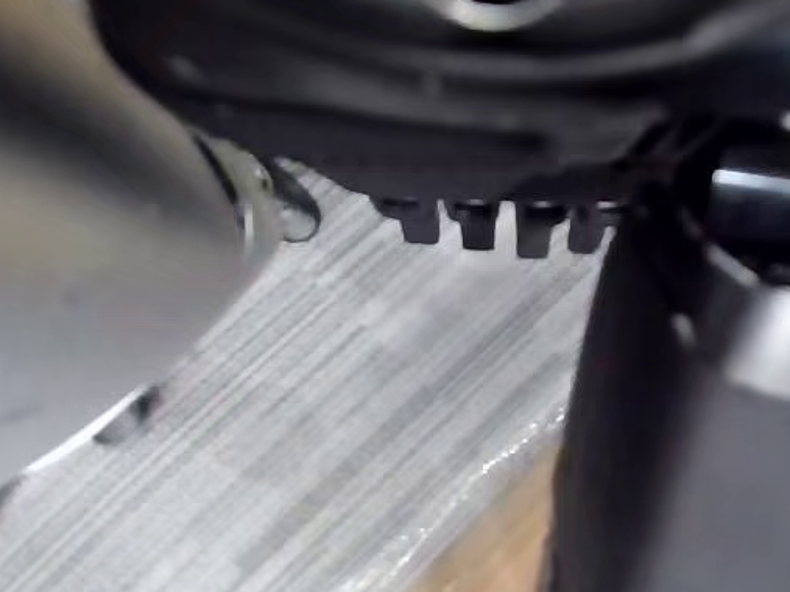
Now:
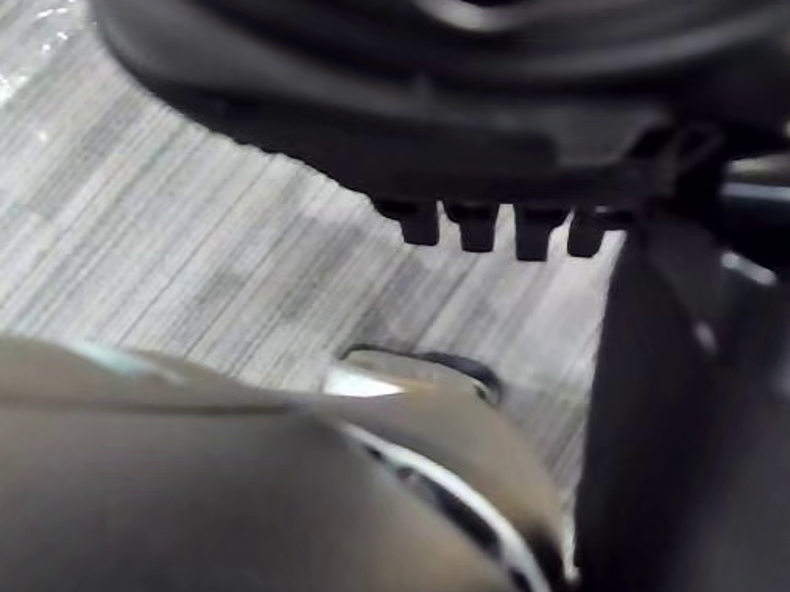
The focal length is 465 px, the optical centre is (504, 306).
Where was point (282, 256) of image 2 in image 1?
hidden
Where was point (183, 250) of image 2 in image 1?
hidden
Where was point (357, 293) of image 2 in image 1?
hidden
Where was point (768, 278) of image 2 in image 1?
on the gripper
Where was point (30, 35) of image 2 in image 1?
out of view
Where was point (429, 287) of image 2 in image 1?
hidden
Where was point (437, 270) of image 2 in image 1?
hidden
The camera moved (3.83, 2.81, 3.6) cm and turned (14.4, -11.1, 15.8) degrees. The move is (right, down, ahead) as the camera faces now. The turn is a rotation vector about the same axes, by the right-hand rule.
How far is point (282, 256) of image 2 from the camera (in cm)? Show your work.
Match in image 1: hidden, so can't triangulate
Depth by eye ≈ 56.3 cm
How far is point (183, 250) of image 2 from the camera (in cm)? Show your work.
Match in image 1: hidden, so can't triangulate
Depth by eye ≈ 55.1 cm
